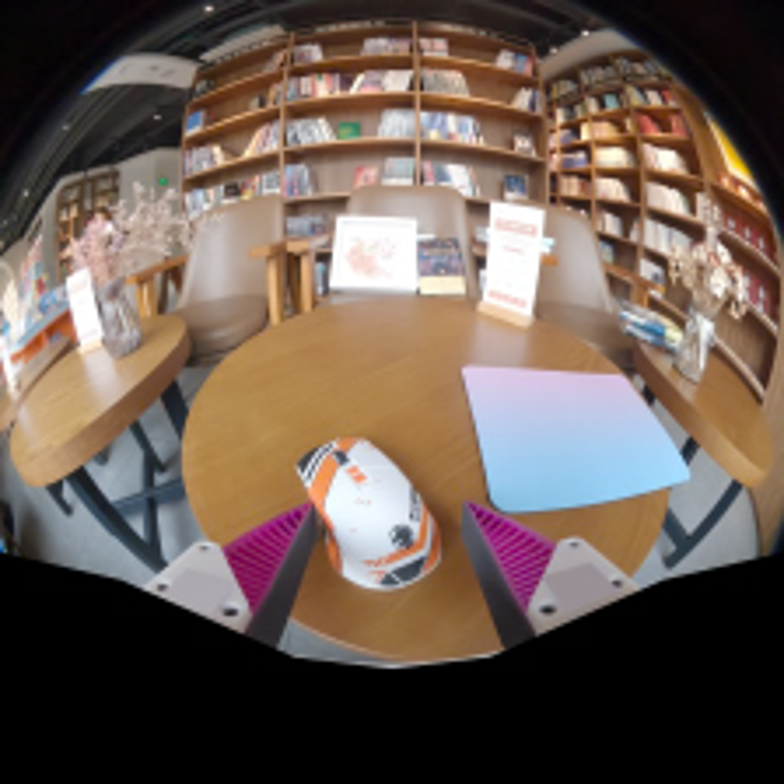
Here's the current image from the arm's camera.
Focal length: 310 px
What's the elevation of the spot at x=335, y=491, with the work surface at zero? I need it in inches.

~2 inches

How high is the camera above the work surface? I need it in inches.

~7 inches

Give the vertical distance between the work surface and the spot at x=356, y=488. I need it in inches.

~2 inches

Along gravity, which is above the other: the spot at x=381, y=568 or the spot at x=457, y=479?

the spot at x=381, y=568

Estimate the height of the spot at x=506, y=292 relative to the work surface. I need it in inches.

~2 inches

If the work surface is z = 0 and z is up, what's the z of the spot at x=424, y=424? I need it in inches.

~0 inches

